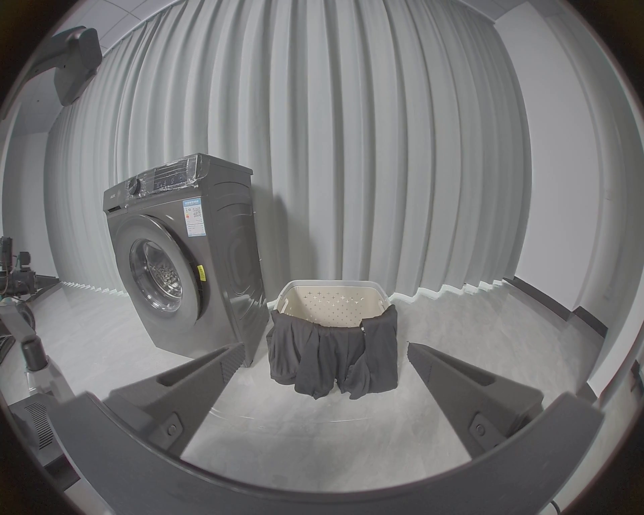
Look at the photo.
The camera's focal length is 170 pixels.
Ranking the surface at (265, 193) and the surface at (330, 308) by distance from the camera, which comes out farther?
The surface at (265, 193).

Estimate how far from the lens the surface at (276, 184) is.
37.3 inches.

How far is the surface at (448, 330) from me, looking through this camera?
32.3 inches.

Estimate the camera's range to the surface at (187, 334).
23.3 inches.

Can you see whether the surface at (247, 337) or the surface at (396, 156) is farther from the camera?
The surface at (396, 156).

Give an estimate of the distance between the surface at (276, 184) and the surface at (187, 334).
34.9 inches.

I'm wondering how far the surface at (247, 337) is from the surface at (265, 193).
29.9 inches.

